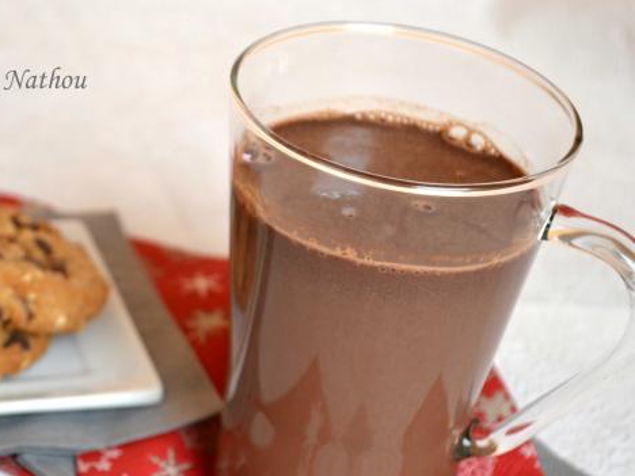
Looking at this picture, how long is the glass rim near (396,181) in centimeters? Roughly is fine. Tell me briefly.
It measures roughly 9 cm.
Which object has the greater depth, the glass rim near (396,181) or the white square plate near (37,388)? Tell me briefly.
The white square plate is farther.
